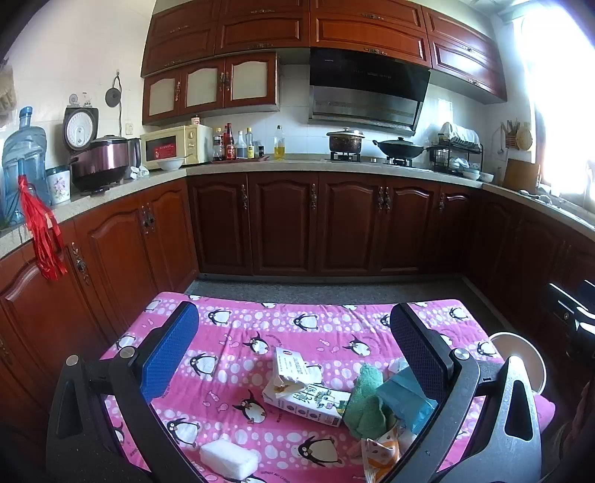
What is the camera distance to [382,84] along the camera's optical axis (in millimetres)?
1258

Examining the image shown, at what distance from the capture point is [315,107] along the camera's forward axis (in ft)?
4.917

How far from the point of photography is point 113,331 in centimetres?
63.3

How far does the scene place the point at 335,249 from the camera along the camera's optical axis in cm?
140.7

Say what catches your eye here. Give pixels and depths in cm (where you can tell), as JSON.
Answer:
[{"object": "white block", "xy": [229, 455]}, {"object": "pink penguin cloth", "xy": [260, 327], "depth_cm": 44.6}]

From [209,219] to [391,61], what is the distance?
5.438ft

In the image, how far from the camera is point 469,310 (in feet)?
3.756

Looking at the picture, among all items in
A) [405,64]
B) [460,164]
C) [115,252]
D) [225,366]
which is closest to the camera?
[225,366]

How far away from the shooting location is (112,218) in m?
0.665

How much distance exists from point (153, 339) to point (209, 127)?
174.7 cm

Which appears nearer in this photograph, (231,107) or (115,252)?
(115,252)

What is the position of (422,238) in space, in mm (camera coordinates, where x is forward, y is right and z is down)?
(1359, 852, -31)

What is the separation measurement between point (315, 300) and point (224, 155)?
114.4cm

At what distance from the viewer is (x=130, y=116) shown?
3.845 feet

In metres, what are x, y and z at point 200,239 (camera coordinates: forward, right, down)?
(1.396, -0.607, -0.027)

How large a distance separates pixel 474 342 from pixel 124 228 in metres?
1.178

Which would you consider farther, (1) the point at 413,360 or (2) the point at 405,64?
(2) the point at 405,64

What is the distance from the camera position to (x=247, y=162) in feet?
4.003
